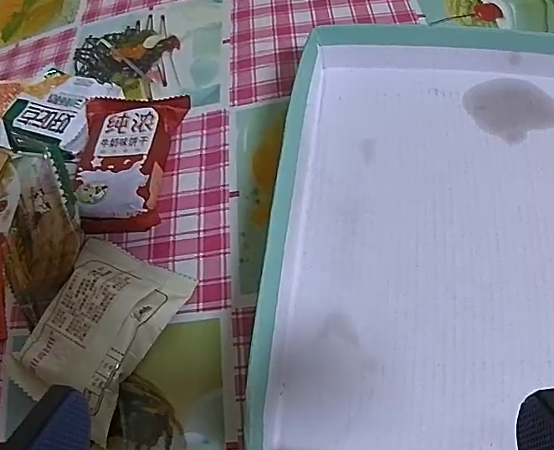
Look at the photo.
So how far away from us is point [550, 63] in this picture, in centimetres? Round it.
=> 26
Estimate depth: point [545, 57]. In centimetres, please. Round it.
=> 26
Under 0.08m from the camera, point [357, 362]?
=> no
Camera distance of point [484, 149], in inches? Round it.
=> 10
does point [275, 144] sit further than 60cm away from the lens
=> no
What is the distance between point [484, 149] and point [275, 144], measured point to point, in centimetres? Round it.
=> 11
